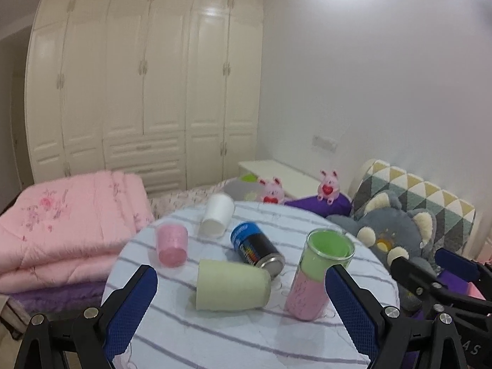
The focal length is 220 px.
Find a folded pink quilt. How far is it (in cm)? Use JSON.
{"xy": [61, 228], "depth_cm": 68.7}
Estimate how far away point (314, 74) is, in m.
1.380
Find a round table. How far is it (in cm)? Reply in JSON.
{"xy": [245, 355], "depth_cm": 23.4}
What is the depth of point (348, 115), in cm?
122.4
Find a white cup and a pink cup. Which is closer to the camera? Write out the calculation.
White cup: at (217, 215), depth ≈ 46.5 cm
Pink cup: at (172, 244), depth ≈ 36.7 cm
Depths: 36.7 < 46.5
Closer to the camera: pink cup
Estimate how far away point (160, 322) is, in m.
0.268
